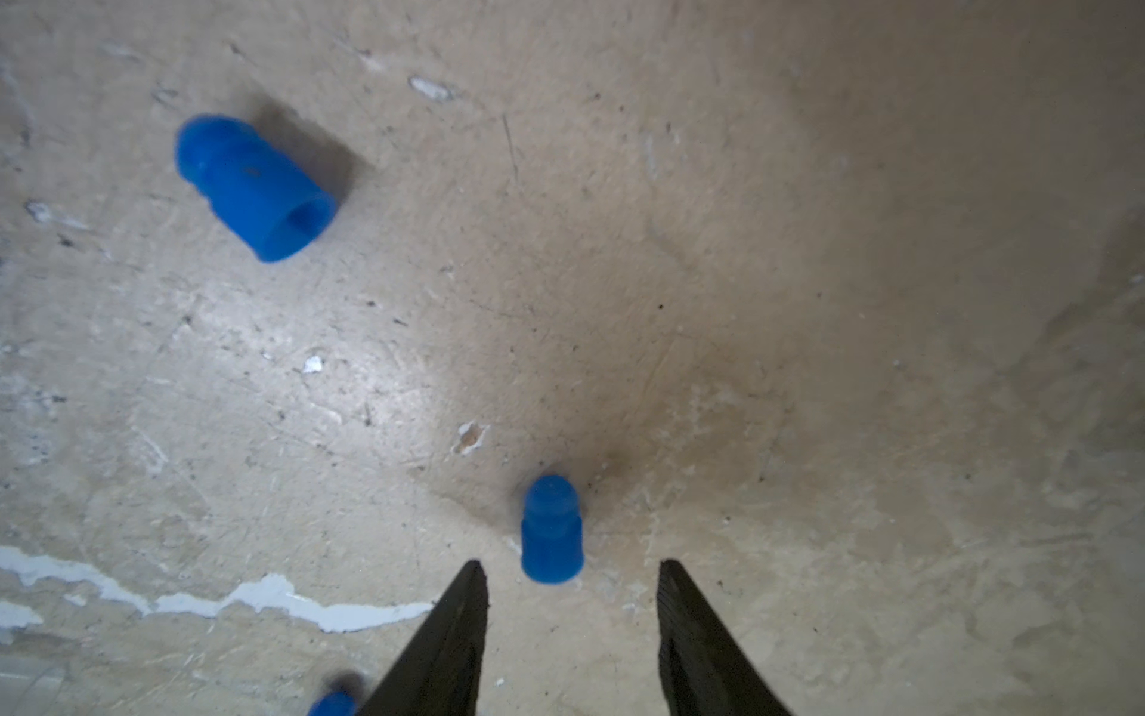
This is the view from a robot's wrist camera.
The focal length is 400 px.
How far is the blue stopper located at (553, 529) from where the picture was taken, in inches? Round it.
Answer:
4 in.
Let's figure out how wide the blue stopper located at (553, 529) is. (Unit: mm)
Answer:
15 mm.
